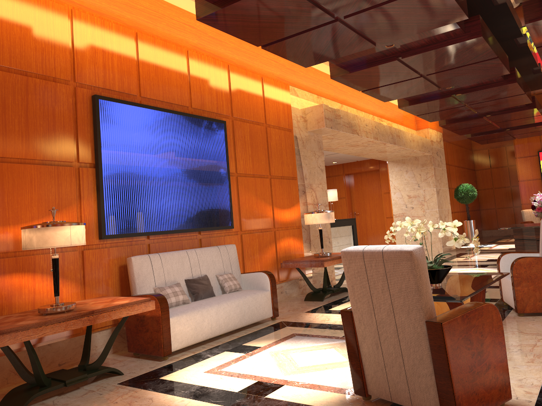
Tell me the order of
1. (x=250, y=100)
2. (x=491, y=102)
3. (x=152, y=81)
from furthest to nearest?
(x=491, y=102)
(x=250, y=100)
(x=152, y=81)

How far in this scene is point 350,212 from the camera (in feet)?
52.9

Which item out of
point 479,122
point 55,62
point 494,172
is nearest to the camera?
point 55,62

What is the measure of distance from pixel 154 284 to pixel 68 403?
5.03 feet

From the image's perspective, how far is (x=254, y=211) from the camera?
22.0 feet

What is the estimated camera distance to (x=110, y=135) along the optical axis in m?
4.80

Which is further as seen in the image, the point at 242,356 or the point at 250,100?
the point at 250,100

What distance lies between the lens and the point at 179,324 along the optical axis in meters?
4.36

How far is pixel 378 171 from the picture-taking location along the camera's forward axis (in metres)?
15.8

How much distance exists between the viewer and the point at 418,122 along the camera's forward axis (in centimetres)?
1333

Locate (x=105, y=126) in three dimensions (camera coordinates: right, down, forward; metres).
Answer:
(-1.68, -0.59, 4.76)

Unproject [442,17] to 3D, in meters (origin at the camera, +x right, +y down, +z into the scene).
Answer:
(1.92, -1.86, 5.24)

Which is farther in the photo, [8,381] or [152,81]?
[152,81]

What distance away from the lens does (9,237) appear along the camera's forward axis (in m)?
3.92

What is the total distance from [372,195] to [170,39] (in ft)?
37.2

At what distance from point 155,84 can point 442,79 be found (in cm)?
474

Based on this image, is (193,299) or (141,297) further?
(193,299)

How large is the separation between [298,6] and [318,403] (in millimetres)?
3600

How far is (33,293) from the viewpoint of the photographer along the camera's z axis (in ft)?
13.2

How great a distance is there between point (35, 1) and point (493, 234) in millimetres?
18273

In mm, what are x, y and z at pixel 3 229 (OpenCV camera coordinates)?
(-2220, 377, 3891)

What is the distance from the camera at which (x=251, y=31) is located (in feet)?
17.1

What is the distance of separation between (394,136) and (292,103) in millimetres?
3799
